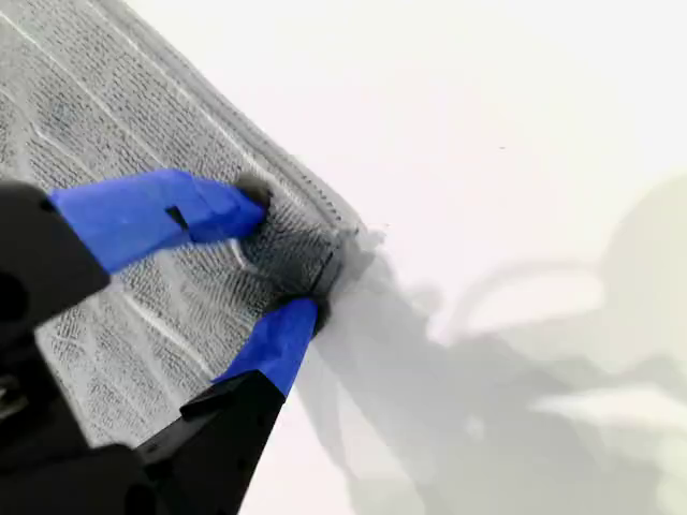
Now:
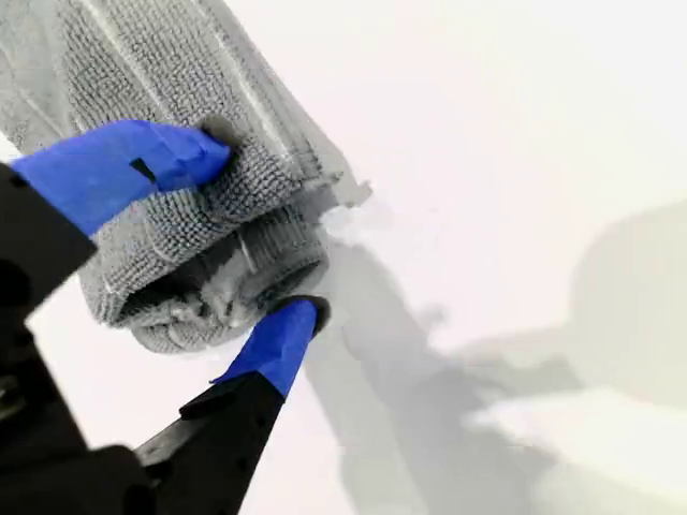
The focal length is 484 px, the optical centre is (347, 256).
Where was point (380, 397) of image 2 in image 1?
[458, 408]
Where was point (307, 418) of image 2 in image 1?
[374, 453]
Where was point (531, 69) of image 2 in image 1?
out of view
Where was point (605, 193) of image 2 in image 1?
out of view
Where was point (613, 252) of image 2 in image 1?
out of view
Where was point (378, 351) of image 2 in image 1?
[445, 350]
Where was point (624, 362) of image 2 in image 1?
out of view
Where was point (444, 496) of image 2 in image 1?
out of view
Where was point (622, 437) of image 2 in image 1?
out of view
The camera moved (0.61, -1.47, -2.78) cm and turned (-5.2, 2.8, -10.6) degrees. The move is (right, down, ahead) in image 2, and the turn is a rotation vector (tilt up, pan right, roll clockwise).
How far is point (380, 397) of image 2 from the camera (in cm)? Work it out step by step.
In image 1: (458, 408)
Lens distortion: small
Corrected for the turn = (458, 408) rotated by (5.2, -2.8, 10.6) degrees = (406, 375)
Shift in x = 406 - 380 = 26 px
Pixels from centre = 406 - 347 = 59 px
Depth = (focal length × move right - pixels from centre × move ahead) / shift = (484 × 0.61 - 59 × (-2.78)) / 26 = (295.24 - (-164.02)) / 26 = 459.26 / 26 = 17.7 cm
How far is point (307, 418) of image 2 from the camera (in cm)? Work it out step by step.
In image 1: (374, 453)
Lens distortion: small
Corrected for the turn = (374, 453) rotated by (5.2, -2.8, 10.6) degrees = (318, 403)
Shift in y = 403 - 418 = -15 px
Pixels from centre = 403 - 256 = 147 px
Depth = (focal length × move down - pixels from centre × move ahead) / shift = (484 × (-1.47) - 147 × (-2.78)) / (-15) = (-711.48 - (-408.66)) / (-15) = -302.82 / (-15) = 20.2 cm
